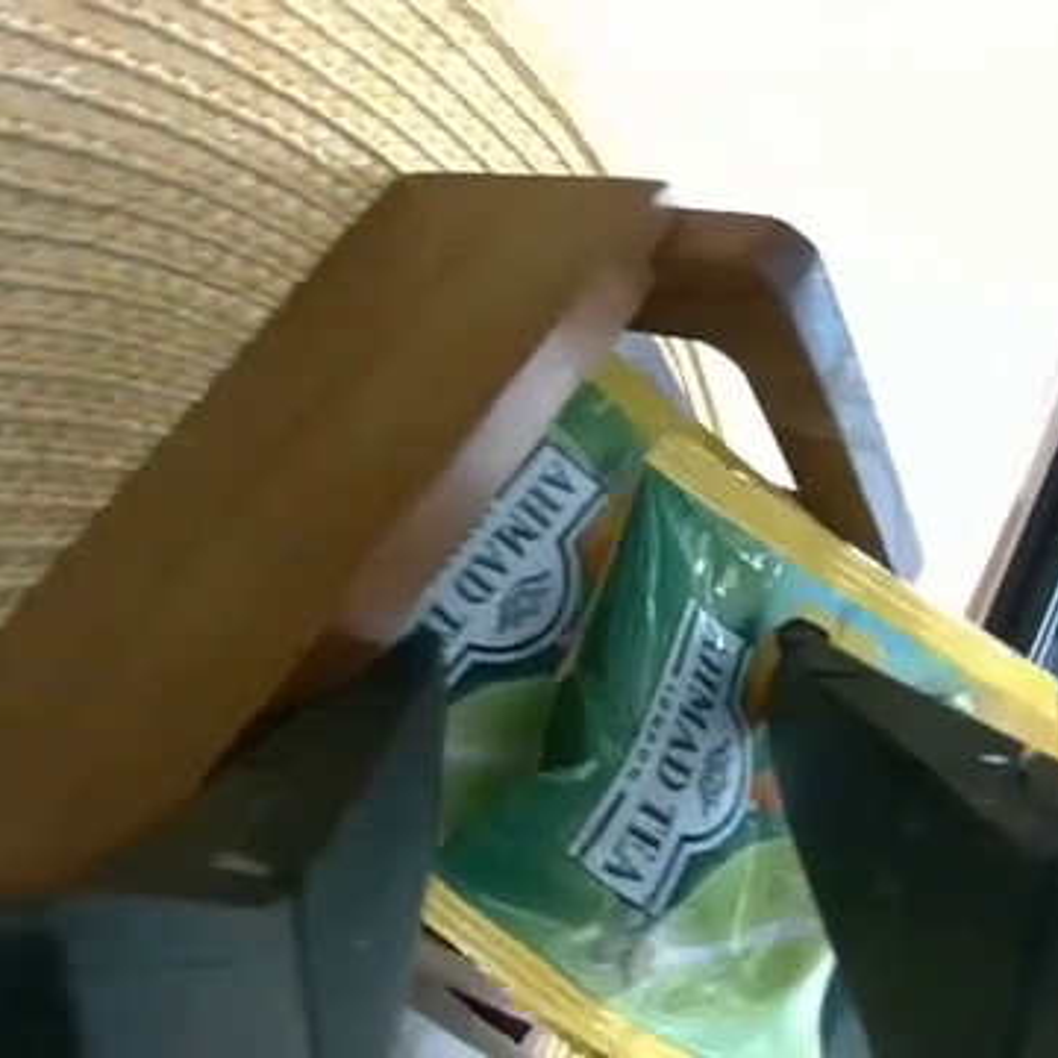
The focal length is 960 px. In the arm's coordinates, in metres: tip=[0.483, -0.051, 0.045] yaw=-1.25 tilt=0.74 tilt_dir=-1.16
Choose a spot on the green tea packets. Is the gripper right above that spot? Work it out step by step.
Green tea packets: at (671, 733)
Spot straight below the gripper: (626, 685)
Gap right in the picture ≈ 0.003 m
Gap up in the picture ≈ -0.005 m
Picture right, in the arm's axes = (cos(yaw), sin(yaw)) = (cos(-1.25), sin(-1.25)) = (0.315, -0.949)
Picture up, in the arm's axes = (-sin(yaw), cos(yaw)) = (0.949, 0.315)
Move = gap right × picture right + gap up × picture up = 0.003 × (0.315, -0.949) + (-0.005) × (0.949, 0.315) = (-0.004, -0.004) m
Target = tip + move = (0.483, -0.051) + (-0.004, -0.004) = (0.479, -0.055) m
Length of the move = √((-0.004)² + (-0.004)²) = 0.006 m
Lined up (within 0.02 m)? 0.006 < 0.02, so yes
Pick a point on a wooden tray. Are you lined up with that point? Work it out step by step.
Wooden tray: at (436, 442)
Spot straight below the gripper: (626, 685)
Gap right in the picture ≈ -0.020 m
Gap up in the picture ≈ 0.030 m
Picture right, in the arm's axes = (cos(yaw), sin(yaw)) = (cos(-1.25), sin(-1.25)) = (0.315, -0.949)
Picture up, in the arm's axes = (-sin(yaw), cos(yaw)) = (0.949, 0.315)
Move = gap right × picture right + gap up × picture up = -0.020 × (0.315, -0.949) + 0.030 × (0.949, 0.315) = (0.022, 0.028) m
Target = tip + move = (0.483, -0.051) + (0.022, 0.028) = (0.505, -0.023) m
Length of the move = √(0.022² + 0.028²) = 0.036 m
Lined up (within 0.02 m)? 0.036 ≥ 0.02, so no
